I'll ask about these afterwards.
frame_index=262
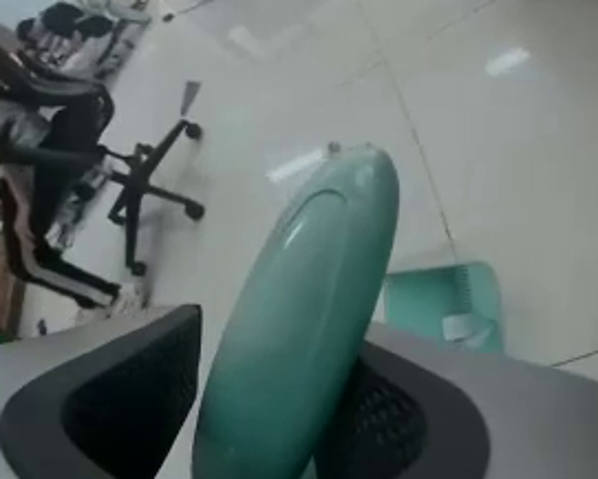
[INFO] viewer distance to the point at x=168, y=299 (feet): 5.8
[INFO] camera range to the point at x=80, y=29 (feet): 9.8
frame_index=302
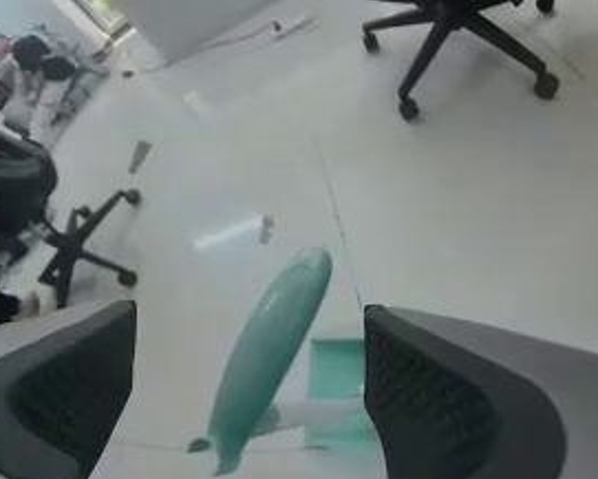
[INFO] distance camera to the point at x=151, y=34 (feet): 8.3
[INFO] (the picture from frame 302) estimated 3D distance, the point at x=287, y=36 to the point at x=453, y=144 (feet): 5.0
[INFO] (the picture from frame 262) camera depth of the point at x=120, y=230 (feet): 7.8
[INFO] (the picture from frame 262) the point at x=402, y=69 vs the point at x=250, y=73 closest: point at x=402, y=69
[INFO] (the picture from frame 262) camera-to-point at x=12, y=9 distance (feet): 11.1
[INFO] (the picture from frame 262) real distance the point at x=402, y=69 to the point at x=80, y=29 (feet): 13.0
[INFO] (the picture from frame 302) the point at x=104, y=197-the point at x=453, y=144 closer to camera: point at x=453, y=144
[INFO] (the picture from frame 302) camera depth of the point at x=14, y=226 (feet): 4.2
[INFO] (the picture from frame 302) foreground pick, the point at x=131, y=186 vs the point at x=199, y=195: point at x=199, y=195
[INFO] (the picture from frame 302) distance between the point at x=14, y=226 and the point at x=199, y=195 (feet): 3.2
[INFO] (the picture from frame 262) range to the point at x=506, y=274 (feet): 3.0
